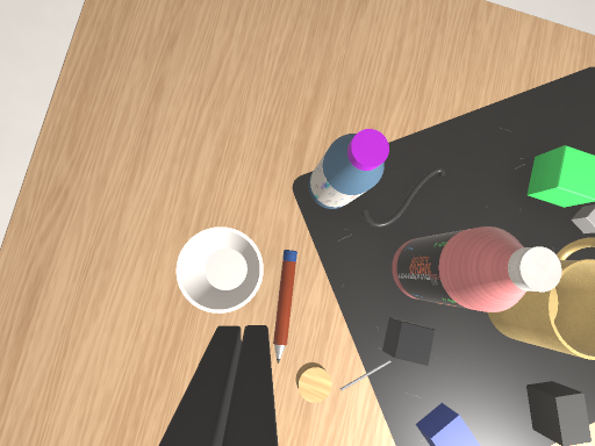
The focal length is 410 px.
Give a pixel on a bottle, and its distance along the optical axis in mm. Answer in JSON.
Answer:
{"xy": [349, 168], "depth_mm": 330}

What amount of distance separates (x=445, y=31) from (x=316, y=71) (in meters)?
0.17

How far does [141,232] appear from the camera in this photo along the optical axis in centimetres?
42.5

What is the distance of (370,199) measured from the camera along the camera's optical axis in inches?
18.06

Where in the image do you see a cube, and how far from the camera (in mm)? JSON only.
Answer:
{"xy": [408, 340], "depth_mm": 409}

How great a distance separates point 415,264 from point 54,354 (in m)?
0.37

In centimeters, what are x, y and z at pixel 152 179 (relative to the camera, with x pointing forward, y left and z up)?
(43.3, 15.4, 4.6)

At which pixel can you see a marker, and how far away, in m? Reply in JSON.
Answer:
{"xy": [285, 302], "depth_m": 0.420}

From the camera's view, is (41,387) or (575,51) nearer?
(41,387)

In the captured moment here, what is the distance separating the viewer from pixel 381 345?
44.2cm

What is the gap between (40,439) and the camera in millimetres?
393

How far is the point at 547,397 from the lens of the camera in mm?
424

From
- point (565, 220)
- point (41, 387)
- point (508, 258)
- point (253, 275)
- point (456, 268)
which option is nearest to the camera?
point (508, 258)

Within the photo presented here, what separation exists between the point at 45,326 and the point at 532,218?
54.4cm

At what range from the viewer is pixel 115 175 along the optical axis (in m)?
0.43

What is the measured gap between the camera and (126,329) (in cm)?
41.3

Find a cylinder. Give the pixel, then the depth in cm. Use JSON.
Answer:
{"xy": [314, 382], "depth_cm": 40.7}

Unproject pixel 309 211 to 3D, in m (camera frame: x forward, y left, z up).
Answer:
(0.449, -0.013, 0.012)

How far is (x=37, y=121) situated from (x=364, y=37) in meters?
0.94

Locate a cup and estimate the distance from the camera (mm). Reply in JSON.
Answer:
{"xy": [220, 270], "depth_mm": 427}

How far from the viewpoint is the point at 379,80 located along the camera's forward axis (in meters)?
0.48

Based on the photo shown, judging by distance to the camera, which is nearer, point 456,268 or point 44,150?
point 456,268
